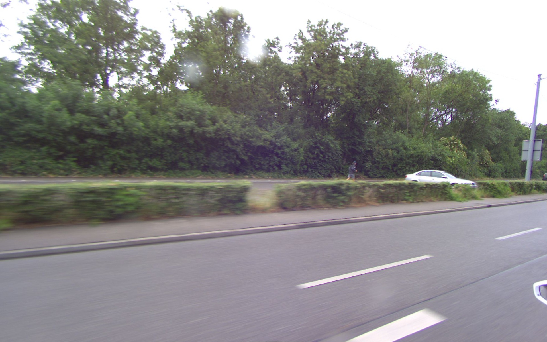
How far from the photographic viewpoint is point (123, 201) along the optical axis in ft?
22.1

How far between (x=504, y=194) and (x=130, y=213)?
69.9 ft

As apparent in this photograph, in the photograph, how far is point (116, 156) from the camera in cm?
2101

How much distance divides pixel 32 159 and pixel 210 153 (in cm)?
1222

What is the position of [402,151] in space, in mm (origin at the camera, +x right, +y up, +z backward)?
(16154, 2647, -35618)

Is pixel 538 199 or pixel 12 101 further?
pixel 12 101

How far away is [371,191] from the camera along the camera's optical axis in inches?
464

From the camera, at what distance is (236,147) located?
26033 millimetres

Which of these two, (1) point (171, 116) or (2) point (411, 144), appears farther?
(2) point (411, 144)

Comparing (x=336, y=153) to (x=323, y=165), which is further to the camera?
(x=336, y=153)

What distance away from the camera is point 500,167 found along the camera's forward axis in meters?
60.4

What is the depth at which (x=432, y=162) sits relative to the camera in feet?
128

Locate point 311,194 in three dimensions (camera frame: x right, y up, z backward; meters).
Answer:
(1.29, -0.74, -10.09)

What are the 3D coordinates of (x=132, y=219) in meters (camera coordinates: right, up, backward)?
(-3.57, -1.11, -6.98)

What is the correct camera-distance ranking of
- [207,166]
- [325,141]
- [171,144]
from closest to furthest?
1. [171,144]
2. [207,166]
3. [325,141]

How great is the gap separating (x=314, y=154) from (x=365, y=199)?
20602 millimetres

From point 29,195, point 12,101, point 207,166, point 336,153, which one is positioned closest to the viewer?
point 29,195

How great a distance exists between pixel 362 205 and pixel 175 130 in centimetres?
1710

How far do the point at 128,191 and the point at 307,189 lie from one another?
219 inches

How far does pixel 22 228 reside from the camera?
577cm

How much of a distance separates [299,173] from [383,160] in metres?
12.8

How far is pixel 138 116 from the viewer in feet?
72.7

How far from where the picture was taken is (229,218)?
7.70 m
